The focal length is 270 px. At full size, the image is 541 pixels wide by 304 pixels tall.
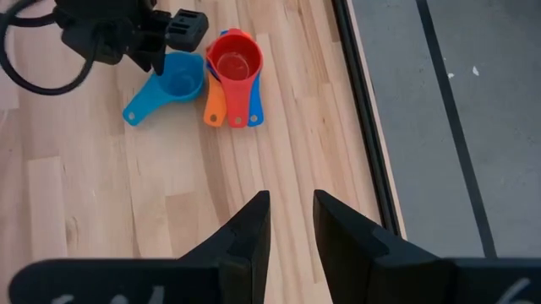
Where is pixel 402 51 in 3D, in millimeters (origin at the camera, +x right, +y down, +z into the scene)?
(759, -581, 1528)

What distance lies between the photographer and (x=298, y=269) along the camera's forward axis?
17.00 inches

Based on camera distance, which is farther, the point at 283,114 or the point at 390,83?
the point at 390,83

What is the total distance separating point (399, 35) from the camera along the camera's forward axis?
1.541 meters

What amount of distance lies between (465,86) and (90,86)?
184.0 centimetres

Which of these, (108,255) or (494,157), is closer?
(108,255)

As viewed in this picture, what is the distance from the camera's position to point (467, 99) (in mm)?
1552

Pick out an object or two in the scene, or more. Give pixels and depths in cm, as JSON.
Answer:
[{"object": "blue cup", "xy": [254, 114], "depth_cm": 40.9}, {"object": "orange cup", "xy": [215, 107], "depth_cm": 39.9}]

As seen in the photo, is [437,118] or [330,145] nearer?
[330,145]

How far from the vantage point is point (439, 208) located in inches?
56.48

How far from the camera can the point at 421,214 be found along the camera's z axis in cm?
141.1

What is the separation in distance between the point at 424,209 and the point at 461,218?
0.228 meters

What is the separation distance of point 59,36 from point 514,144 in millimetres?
2084

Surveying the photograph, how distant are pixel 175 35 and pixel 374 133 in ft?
1.141

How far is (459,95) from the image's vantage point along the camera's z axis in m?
1.546

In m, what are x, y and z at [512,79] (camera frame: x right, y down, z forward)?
(1.464, -0.445, 1.619)

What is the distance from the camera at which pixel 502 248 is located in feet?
4.812

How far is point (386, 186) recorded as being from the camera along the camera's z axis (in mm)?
469
